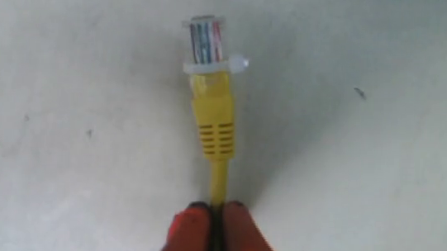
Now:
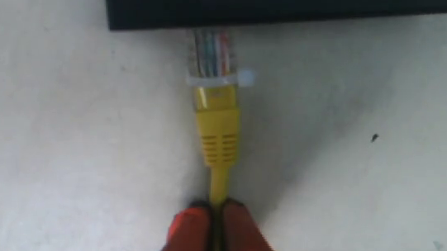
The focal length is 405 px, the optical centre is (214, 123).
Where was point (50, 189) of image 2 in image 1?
out of view
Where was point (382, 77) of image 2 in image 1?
out of view
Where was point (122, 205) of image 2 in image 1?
[41, 42]
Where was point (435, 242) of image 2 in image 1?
[355, 87]
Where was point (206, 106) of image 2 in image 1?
moved
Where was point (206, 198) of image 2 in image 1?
moved
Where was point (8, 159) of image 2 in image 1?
out of view
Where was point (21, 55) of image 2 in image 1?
out of view
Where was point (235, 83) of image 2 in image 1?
moved
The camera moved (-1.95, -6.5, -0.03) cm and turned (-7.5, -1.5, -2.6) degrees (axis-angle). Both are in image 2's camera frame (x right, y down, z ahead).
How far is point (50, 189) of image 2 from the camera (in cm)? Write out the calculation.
In image 1: out of view, so can't triangulate
Depth: about 11.4 cm
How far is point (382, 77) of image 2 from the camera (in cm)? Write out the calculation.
In image 1: out of view, so can't triangulate
Depth: about 11.5 cm
